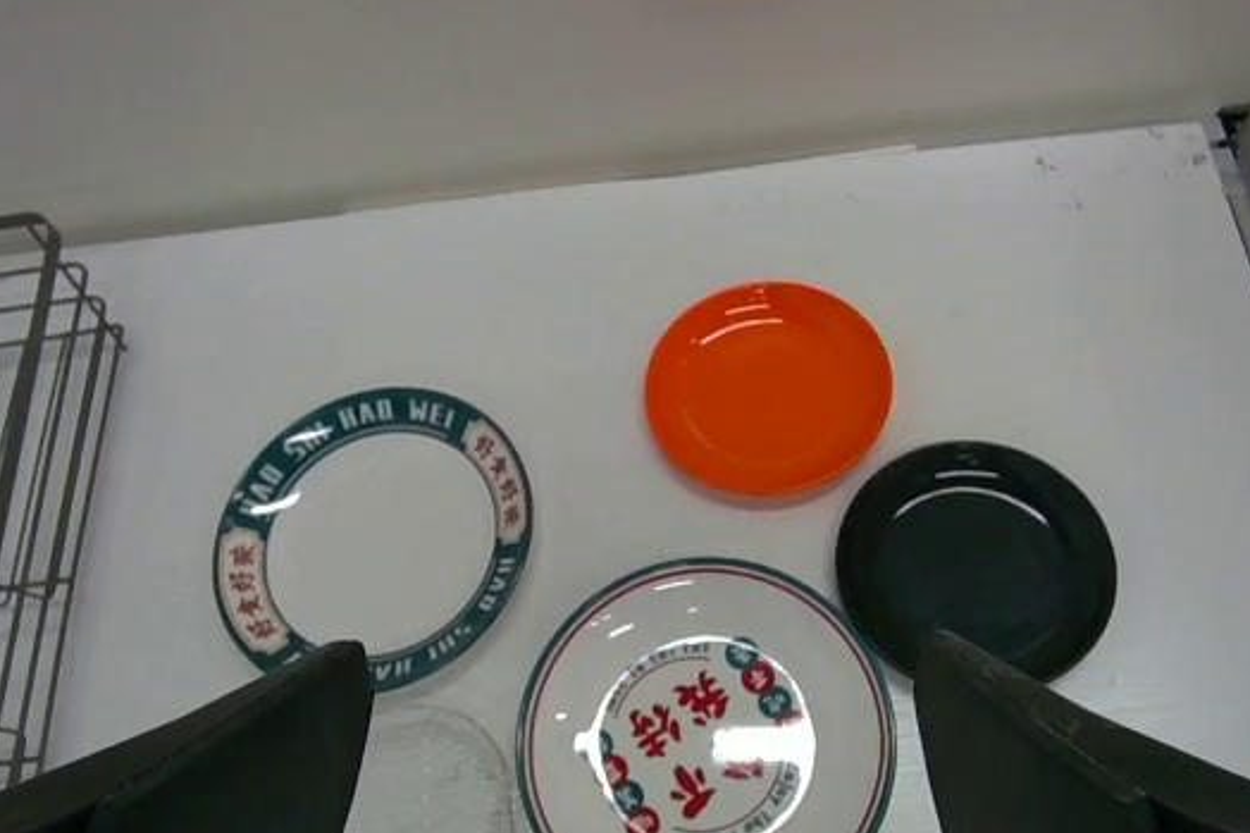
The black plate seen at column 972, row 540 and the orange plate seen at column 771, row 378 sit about 16 cm from each other.
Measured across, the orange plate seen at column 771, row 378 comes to 15 cm.
